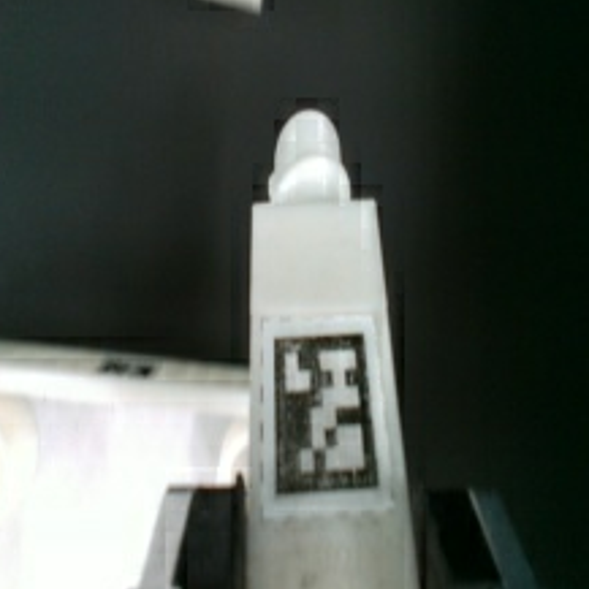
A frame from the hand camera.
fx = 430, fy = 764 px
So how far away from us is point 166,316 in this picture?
about 20.1 centimetres
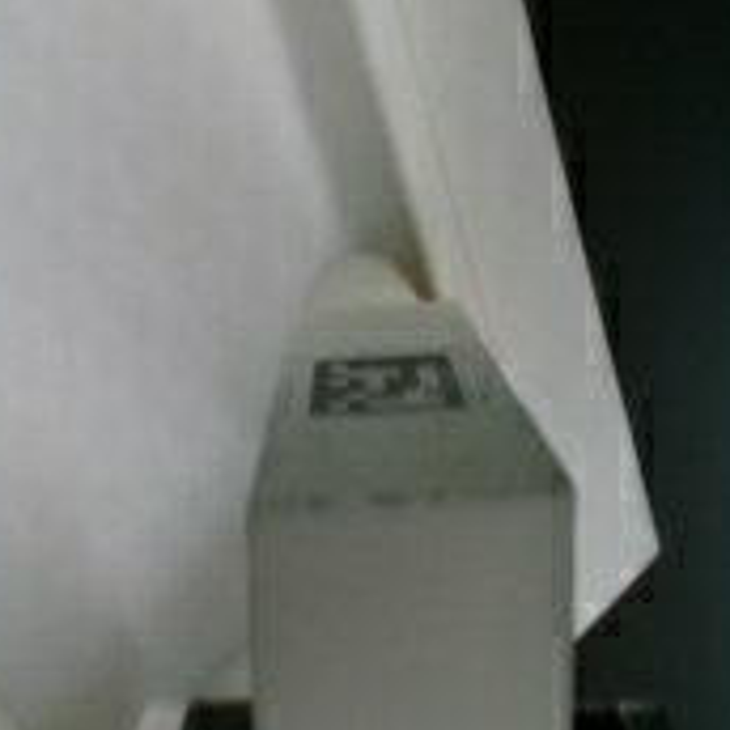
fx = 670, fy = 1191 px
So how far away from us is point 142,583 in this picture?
about 16.0 centimetres
